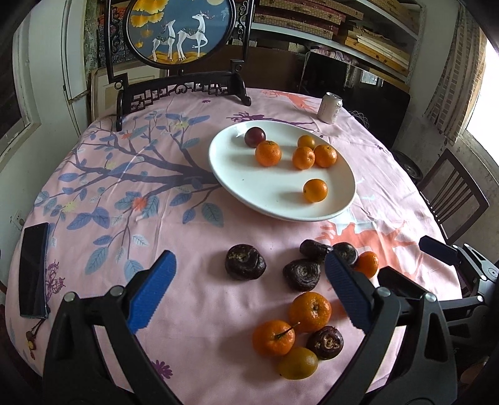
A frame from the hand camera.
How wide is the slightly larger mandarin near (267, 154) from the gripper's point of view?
44 millimetres
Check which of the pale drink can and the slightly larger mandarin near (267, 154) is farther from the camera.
The pale drink can
